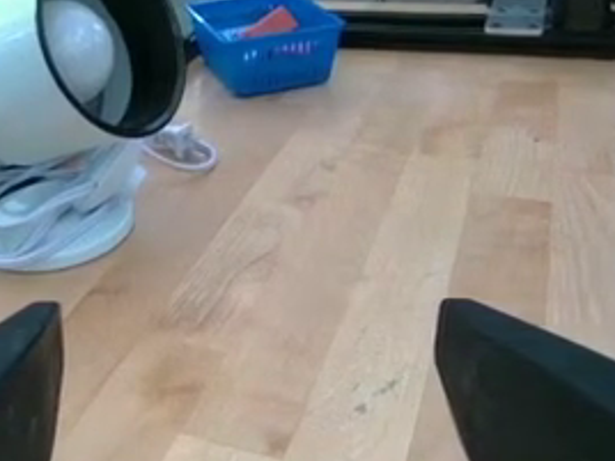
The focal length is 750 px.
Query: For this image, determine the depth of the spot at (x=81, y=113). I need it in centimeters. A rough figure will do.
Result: 35
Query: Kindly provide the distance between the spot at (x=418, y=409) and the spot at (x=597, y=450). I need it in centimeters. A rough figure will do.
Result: 27
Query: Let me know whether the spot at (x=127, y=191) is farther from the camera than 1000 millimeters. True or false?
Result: False.
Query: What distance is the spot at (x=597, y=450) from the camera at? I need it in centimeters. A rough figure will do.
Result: 8
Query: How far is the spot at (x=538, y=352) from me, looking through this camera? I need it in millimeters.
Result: 91
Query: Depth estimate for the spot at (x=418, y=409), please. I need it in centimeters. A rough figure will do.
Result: 34
